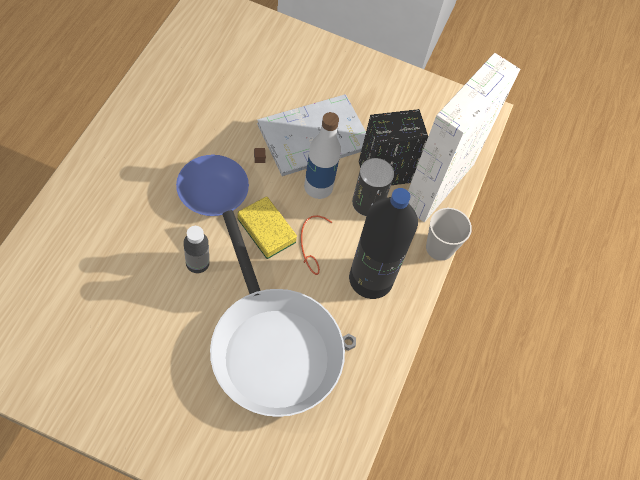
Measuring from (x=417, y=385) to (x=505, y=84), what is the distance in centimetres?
120.3

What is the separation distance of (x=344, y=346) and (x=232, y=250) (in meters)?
0.291

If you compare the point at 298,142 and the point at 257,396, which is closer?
the point at 257,396

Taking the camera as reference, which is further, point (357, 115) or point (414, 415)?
point (414, 415)

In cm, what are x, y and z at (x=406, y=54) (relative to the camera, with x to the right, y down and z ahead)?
(30.8, -66.1, 281.7)

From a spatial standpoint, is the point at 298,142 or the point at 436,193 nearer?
the point at 436,193

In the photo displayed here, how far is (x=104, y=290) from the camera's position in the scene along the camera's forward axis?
4.846 feet

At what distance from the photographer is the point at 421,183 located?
1524 millimetres

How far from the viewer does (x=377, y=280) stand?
144.9 centimetres

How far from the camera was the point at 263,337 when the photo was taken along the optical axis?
4.790 ft

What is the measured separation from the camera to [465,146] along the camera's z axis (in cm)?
144.8

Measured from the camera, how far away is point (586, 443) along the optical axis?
7.667ft

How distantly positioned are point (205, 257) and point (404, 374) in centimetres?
42.7

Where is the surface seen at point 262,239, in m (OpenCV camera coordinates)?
(-0.111, -0.001, 1.527)

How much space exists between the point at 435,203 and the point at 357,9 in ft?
4.491

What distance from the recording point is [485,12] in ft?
10.249

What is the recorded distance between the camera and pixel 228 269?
4.995 ft
